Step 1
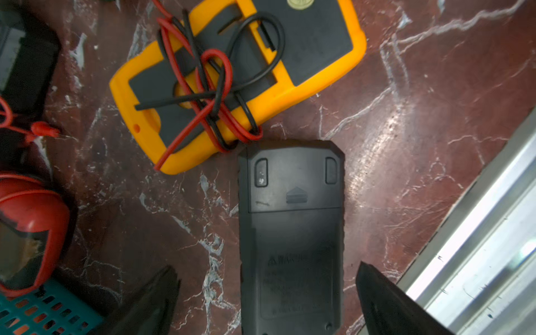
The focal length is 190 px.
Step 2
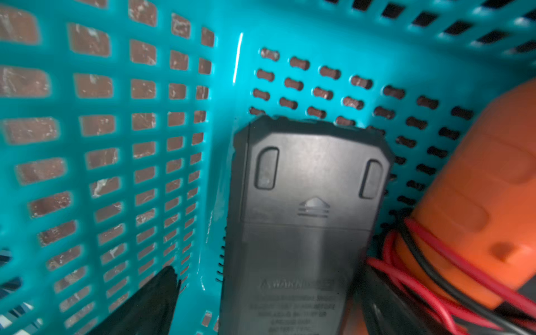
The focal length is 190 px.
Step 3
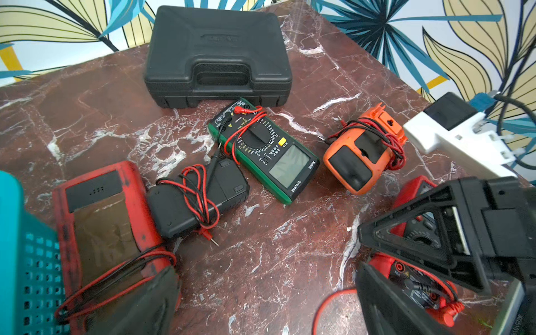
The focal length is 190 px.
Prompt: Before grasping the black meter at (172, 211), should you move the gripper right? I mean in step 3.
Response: Nope

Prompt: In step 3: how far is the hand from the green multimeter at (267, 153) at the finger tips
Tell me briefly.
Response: That's about 19.6 centimeters.

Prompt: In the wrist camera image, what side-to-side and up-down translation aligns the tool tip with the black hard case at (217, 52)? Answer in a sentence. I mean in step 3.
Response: The offset is 8.2 centimeters to the left and 10.6 centimeters up.

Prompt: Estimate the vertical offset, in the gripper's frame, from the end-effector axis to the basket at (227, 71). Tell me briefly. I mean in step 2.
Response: Target offset 8.5 centimeters up.

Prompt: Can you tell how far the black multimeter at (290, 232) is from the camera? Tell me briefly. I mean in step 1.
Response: Depth: 10.9 centimeters.

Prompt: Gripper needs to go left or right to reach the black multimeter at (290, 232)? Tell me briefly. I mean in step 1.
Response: Right, judging by the image.

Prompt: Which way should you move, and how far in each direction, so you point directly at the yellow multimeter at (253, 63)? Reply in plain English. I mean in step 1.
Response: Needs 0.7 centimeters to the left and 8.9 centimeters up to point at the yellow multimeter at (253, 63).

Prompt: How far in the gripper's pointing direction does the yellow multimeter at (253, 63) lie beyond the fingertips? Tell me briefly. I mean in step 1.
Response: 4.8 centimeters in the pointing direction.

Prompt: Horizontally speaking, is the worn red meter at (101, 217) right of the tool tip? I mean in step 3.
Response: Nope

